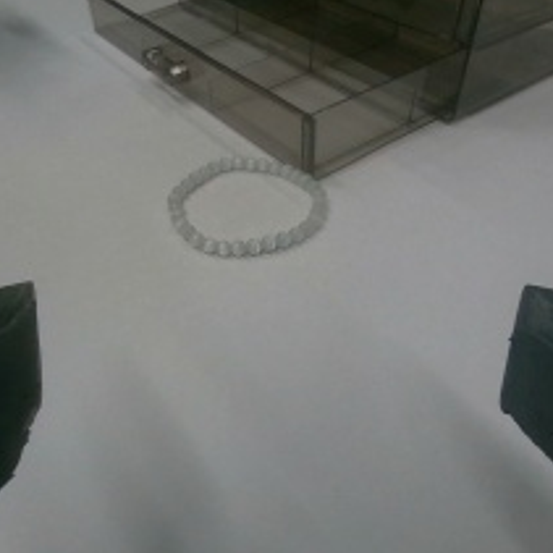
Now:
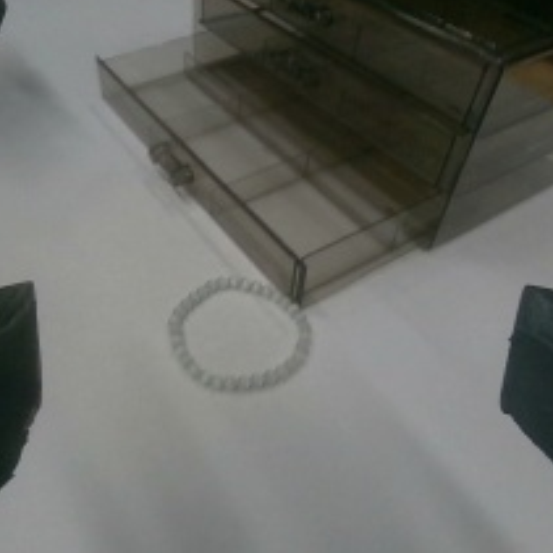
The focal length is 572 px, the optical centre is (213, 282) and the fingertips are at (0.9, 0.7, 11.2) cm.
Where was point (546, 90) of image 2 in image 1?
out of view
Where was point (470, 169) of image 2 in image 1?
[488, 20]
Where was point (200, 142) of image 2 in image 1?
[194, 42]
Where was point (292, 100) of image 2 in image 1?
[293, 15]
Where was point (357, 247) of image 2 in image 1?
[372, 121]
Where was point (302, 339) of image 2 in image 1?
[318, 204]
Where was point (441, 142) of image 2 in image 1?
out of view
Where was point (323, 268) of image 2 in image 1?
[336, 142]
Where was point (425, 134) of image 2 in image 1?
out of view
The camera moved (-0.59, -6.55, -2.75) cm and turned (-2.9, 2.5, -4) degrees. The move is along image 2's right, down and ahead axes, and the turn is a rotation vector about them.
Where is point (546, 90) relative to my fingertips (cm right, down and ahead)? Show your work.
In image 1: out of view, so can't triangulate
Depth ~ 25.9 cm
Right of the camera ~ 15.2 cm
Down from the camera ~ -8.8 cm
From the fingertips = (right, down, depth) - fingertips = (15.2, -8.8, 25.9) - (0.9, 0.7, 11.2) = (14.3, -9.5, 14.7) cm
Would closing now pinch that exact spot? no
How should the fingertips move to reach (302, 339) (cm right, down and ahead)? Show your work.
In image 1: (318, 204)
Lens distortion: small
With the camera's turn undone = (318, 204) rotated by (2.9, -2.5, 4) degrees = (299, 182)
Shift in y = 182 - 339 = -157 px
Pixels from centre = 182 - 282 = -100 px
Depth = (focal length * move down - pixels from centre * move ahead) / shift = (572 * (-6.55) - (-100) * (-2.75)) / (-157) = (-3746.6 - 275) / (-157) = -4021.6 / (-157) = 25.6 cm
Right of the camera = (x - centre x) * depth / focal length = (302 - 213) * 25.6 / 572 = 4.0 cm
Down from the camera = (y - centre y) * depth / focal length = (339 - 282) * 25.6 / 572 = 2.6 cm
From the fingertips = (right, down, depth) - fingertips = (4.0, 2.6, 25.6) - (0.9, 0.7, 11.2) = (3.1, 1.9, 14.4) cm
Would closing now pinch that exact spot? no
